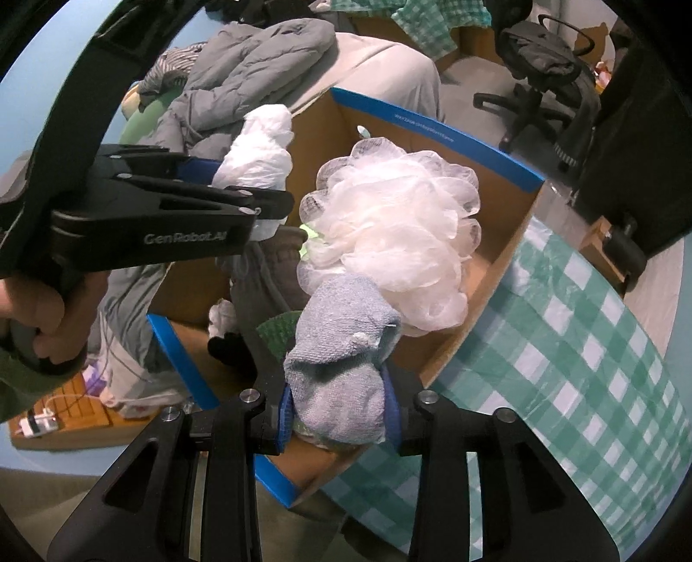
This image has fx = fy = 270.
Prompt: Where in the image can you see a rolled grey-blue cloth? Write None for anything that's not in the picture.
Response: <341, 359>

Prompt: Need depth of the spot at pixel <253, 414> from the camera.
Response: Approx. 7.4 centimetres.

